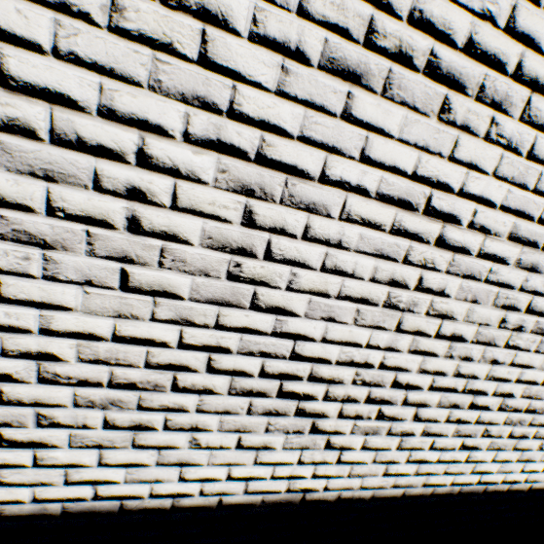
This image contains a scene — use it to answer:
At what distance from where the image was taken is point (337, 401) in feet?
5.46

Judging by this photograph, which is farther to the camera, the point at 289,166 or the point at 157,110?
the point at 289,166

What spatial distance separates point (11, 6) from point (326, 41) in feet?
2.95

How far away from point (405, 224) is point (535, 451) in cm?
231

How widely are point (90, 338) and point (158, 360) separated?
28 cm

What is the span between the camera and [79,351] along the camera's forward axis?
1271 mm

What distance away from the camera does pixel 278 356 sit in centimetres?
148

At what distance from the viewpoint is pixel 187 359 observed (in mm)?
1383

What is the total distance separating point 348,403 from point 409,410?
1.38 ft

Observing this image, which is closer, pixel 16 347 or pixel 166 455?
pixel 16 347

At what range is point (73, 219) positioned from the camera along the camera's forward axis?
1.09 m

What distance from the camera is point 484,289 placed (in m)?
1.58

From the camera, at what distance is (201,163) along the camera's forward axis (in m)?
1.10

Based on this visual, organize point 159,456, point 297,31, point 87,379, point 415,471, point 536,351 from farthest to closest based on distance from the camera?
1. point 415,471
2. point 536,351
3. point 159,456
4. point 87,379
5. point 297,31

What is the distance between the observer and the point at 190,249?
1202 millimetres

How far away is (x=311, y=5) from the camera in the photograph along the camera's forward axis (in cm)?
98

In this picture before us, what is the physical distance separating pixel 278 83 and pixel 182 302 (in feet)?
2.89

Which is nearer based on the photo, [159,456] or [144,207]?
[144,207]

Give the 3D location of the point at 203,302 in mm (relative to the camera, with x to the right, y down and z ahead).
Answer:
(-278, 124, 1296)

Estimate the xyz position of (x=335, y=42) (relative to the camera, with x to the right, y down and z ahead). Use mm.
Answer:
(214, -769, 1033)

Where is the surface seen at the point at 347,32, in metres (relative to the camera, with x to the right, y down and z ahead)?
(0.26, -0.80, 1.03)

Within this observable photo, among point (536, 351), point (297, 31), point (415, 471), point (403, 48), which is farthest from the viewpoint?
point (415, 471)

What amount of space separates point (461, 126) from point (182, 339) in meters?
1.44
